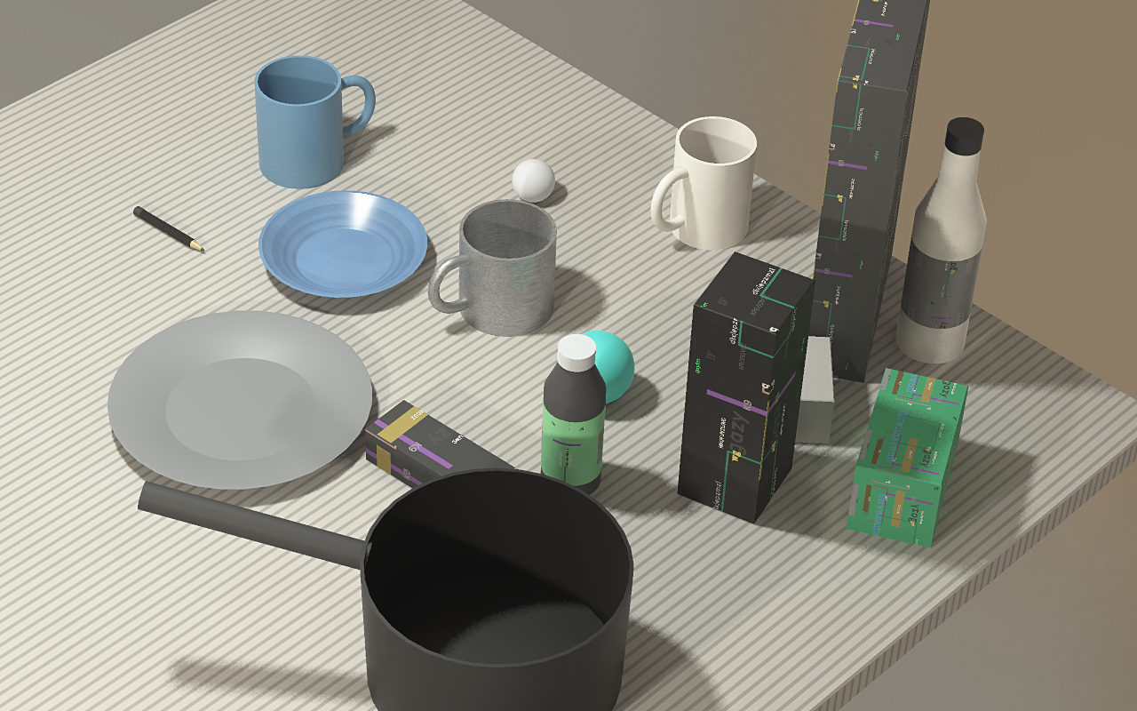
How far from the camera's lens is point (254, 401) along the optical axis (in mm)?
2183

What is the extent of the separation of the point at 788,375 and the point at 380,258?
458 mm

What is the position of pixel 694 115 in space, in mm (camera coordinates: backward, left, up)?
(-4026, -194, 371)

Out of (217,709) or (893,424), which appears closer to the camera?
(217,709)

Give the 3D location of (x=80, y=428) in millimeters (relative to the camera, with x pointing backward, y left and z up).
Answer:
(-2157, 404, -61)

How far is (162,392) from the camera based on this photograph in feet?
7.165

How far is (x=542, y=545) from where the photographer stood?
6.608ft

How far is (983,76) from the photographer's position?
13.541ft

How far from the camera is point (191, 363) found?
2.211m

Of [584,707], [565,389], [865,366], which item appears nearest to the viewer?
[584,707]

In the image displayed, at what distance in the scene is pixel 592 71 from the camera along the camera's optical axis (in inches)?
161.53

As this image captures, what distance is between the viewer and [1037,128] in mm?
4030

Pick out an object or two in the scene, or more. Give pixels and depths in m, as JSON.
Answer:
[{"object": "mug", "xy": [709, 184], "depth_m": 2.308}, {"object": "ball", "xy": [533, 180], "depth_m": 2.373}]

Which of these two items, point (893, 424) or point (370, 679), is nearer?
point (370, 679)

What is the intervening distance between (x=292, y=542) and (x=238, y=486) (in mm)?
196

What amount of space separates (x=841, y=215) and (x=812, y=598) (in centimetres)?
31.5

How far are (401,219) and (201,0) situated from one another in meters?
1.969

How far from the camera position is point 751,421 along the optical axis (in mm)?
2032
